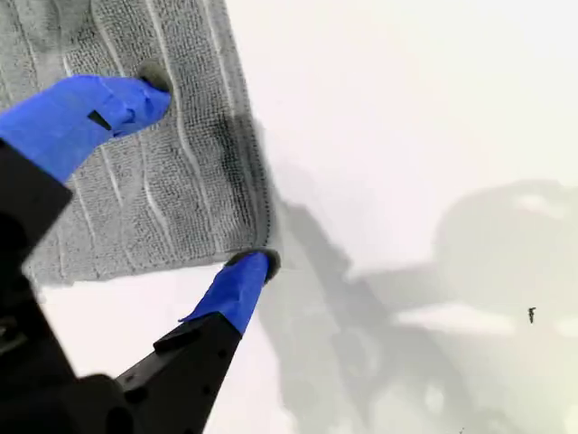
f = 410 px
Q: Quick one: depth of pixel (251,21), in centimeters? Tell me briefly.
A: About 13.1cm.
Q: Quick one: depth of the towel located at (154,190), in centimeters? Tell me briefly.
A: About 16.2cm.
Q: Quick one: depth of pixel (240,174), in centimeters? Tell me briefly.
A: About 14.9cm.
Q: Quick one: depth of pixel (497,43), in centimeters? Tell me briefly.
A: About 11.0cm.
Q: Quick one: depth of pixel (347,104), in centimeters? Tell me briefly.
A: About 12.9cm.
Q: Quick one: depth of pixel (341,108), in centimeters? Tell me briefly.
A: About 13.0cm.
Q: Depth reading at pixel (493,108), in centimeters? Tell me briefly.
A: About 11.5cm from the camera.
Q: So how far away from us is pixel (89,205) in this picture, in centimeters? Tell me briefly.
A: Maybe 17.7cm.
